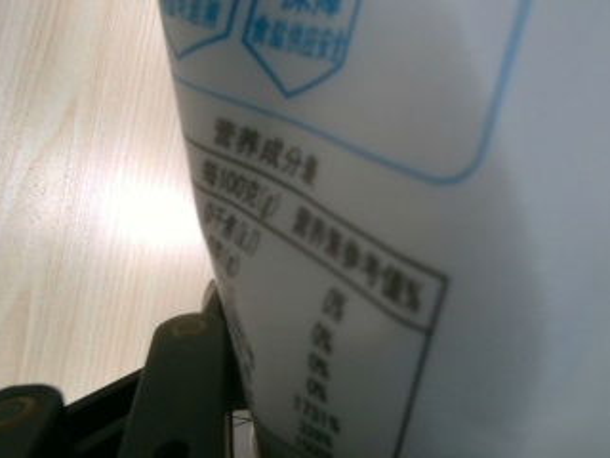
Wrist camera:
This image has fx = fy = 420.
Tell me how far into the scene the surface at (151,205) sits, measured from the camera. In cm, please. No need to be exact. 27 centimetres
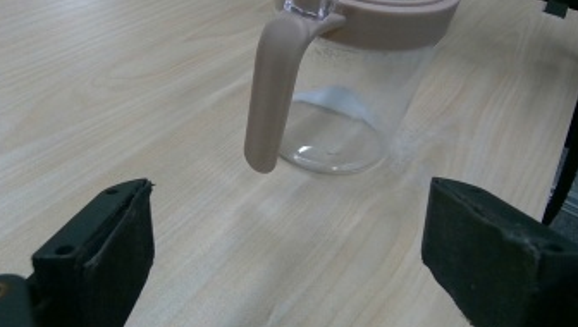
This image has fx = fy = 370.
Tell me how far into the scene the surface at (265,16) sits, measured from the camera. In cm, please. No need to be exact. 34 centimetres
